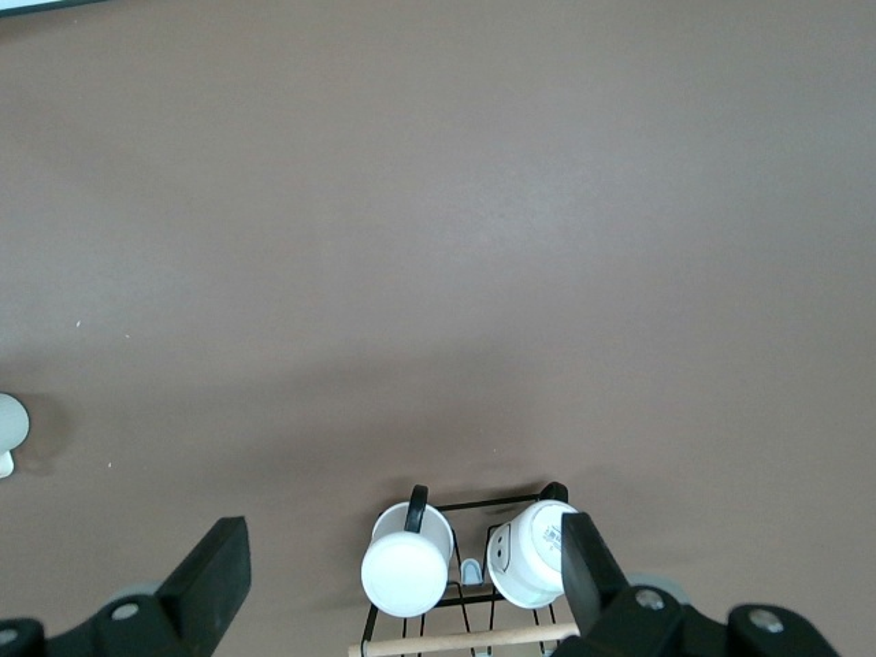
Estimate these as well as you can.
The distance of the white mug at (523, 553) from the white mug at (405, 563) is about 11.4 centimetres.
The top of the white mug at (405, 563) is 15.9 centimetres above the table.
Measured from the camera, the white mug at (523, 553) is 50.9 centimetres away.
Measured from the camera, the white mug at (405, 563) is 51.0 centimetres away.
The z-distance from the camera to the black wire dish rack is 67.1 centimetres.
